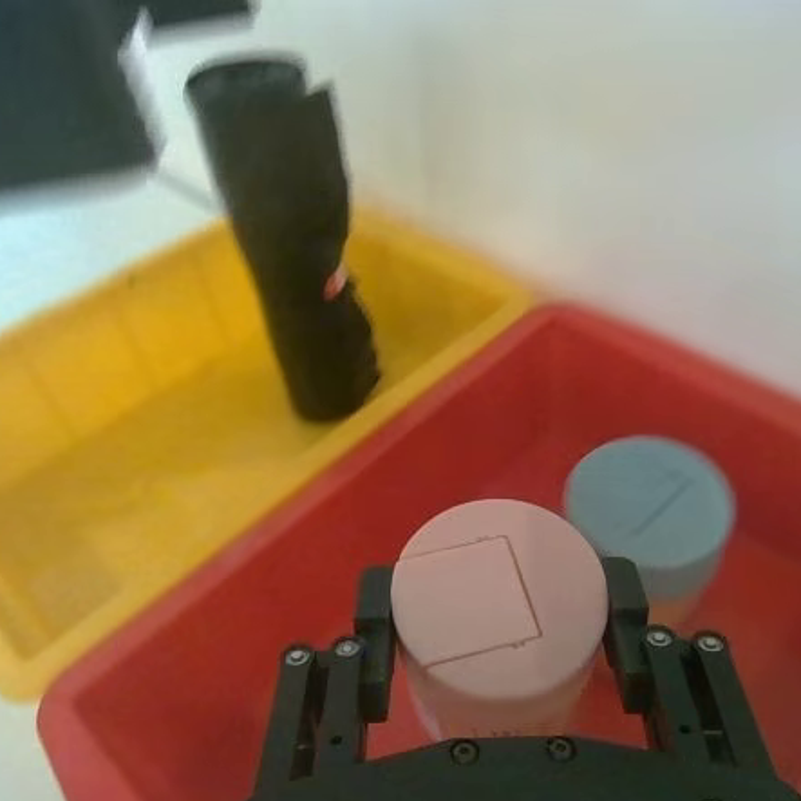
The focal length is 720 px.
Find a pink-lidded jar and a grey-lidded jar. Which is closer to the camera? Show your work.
Pink-lidded jar: at (476, 633), depth ≈ 15.4 cm
Grey-lidded jar: at (648, 505), depth ≈ 21.6 cm
Comparison: 15.4 < 21.6
Answer: pink-lidded jar
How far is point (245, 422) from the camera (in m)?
0.369
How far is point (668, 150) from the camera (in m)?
0.253
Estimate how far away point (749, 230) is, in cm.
24.9
